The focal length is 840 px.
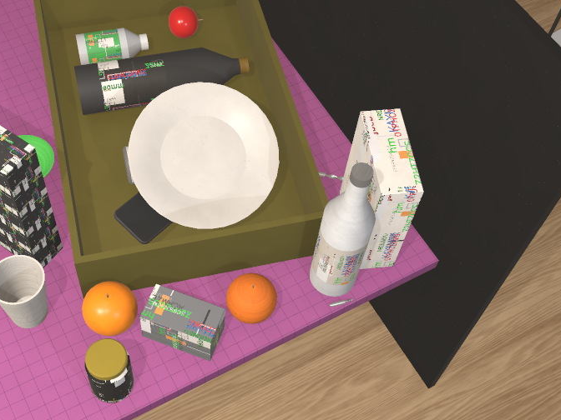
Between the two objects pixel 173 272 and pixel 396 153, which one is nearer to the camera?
pixel 396 153

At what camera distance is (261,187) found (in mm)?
1390

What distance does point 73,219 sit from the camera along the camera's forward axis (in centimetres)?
126.3

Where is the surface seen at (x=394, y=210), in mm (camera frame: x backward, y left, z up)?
(-1246, -168, -1)

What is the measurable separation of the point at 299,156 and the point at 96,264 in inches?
15.21

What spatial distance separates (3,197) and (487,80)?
0.83 metres

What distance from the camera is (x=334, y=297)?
136.4 centimetres

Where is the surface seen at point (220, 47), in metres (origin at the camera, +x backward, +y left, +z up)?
(-1.629, 0.116, 0.317)

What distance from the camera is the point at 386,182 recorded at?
3.984 ft

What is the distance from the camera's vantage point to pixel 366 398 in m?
2.19

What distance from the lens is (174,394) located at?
1.27 m

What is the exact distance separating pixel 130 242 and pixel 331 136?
419 millimetres

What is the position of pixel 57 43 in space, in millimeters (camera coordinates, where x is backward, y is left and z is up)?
(-1601, 430, 321)

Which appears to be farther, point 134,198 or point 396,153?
point 134,198

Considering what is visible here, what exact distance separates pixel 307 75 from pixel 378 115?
33.75 inches

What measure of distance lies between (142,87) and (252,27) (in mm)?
254

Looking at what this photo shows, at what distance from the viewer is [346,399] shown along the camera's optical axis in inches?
86.16

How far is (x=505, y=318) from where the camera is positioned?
2353 millimetres

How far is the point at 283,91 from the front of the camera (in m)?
1.43

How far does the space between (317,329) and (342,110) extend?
62.8 cm
